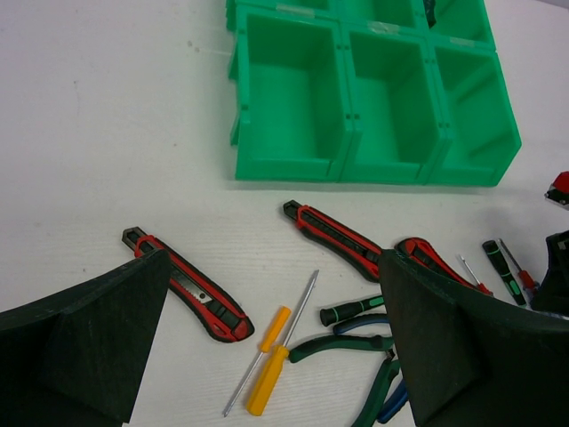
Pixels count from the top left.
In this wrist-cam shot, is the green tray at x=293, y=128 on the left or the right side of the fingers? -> Right.
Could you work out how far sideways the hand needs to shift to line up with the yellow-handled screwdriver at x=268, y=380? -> 12 millimetres left.
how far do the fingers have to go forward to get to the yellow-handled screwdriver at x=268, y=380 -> Roughly 9 millimetres.
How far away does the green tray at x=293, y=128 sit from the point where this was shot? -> Roughly 429 millimetres.
